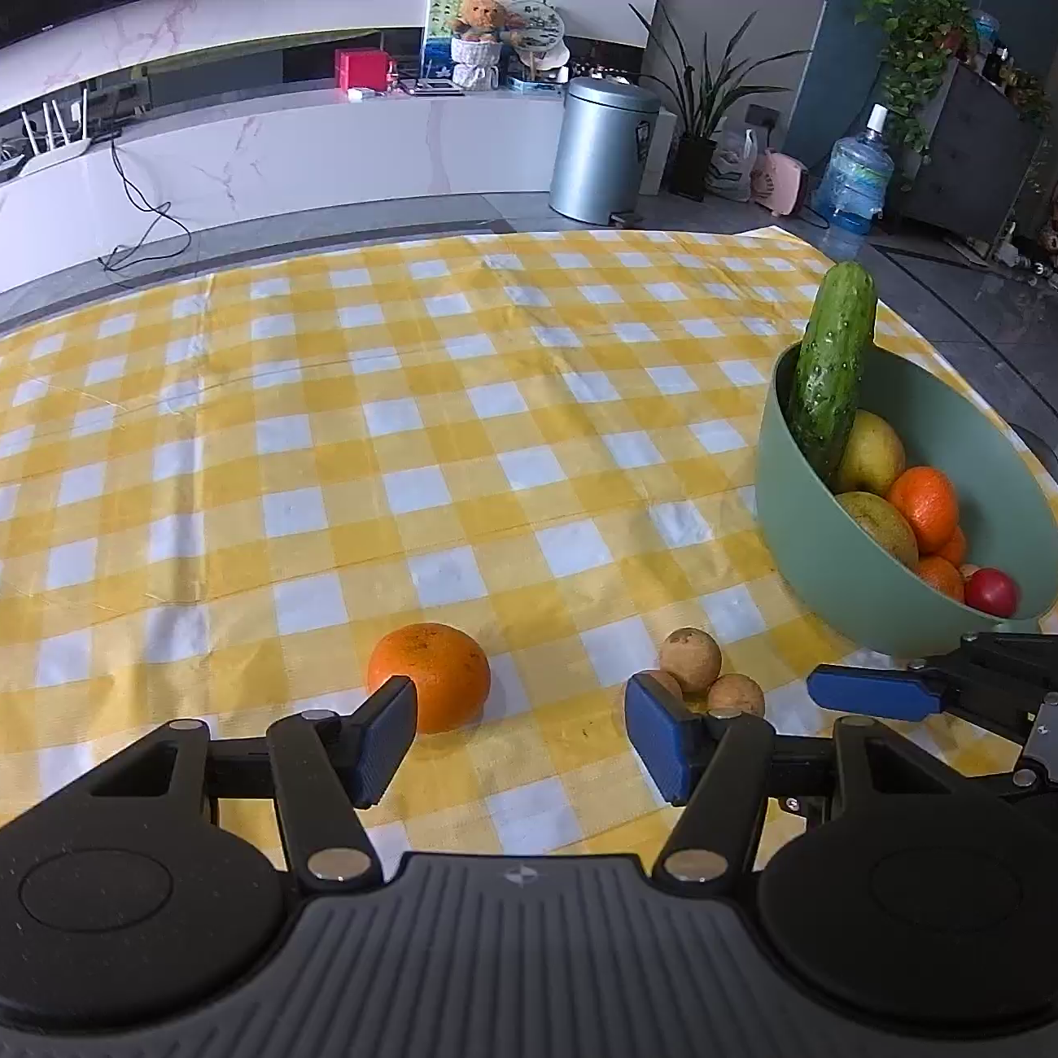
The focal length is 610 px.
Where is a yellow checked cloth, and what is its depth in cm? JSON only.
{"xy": [148, 509], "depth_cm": 27.0}
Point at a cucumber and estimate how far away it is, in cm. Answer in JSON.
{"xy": [840, 332], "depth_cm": 26.6}
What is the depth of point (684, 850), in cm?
6.1
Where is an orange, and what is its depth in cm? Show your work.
Pixel: (442, 659)
Edges: (384, 636), (479, 712)
Size in the image = sqrt((479 - 384)^2 + (712 - 636)^2) = 122 px
True size: about 4.4 cm
Depth = focal length * true size / size in the image = 610 * 4.4 / 122 = 22.0 cm
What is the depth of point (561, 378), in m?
0.369
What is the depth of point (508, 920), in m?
0.051
